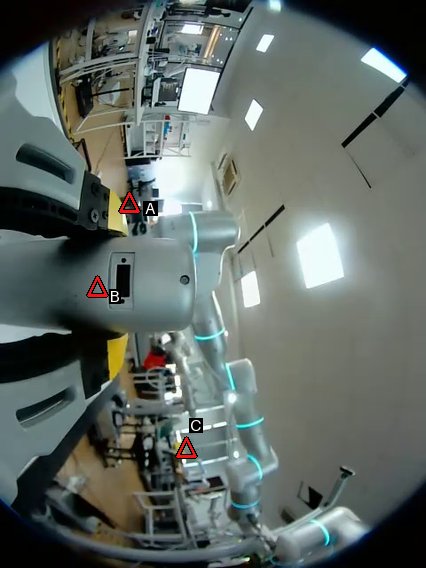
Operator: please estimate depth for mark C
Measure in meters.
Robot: About 3.45 meters.
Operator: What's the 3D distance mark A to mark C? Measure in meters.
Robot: It's about 6.39 meters.
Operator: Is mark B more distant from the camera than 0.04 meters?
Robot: Yes.
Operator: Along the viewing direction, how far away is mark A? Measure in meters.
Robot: I'd estimate 4.15 meters.
